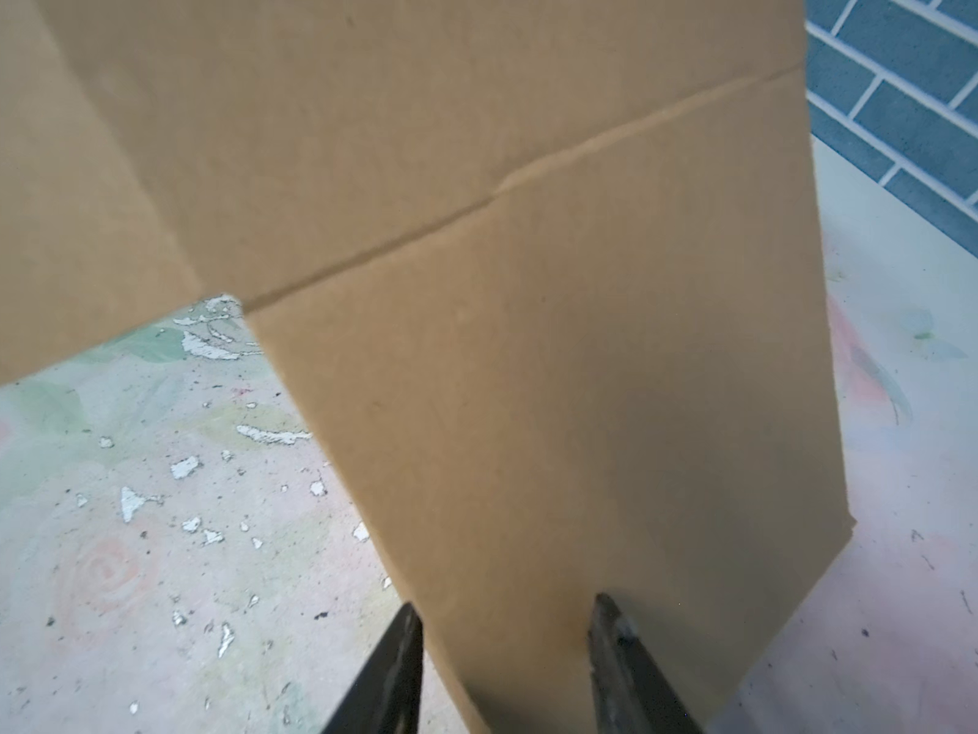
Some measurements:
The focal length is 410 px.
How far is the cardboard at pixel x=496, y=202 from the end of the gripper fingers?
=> roughly 0.084 metres
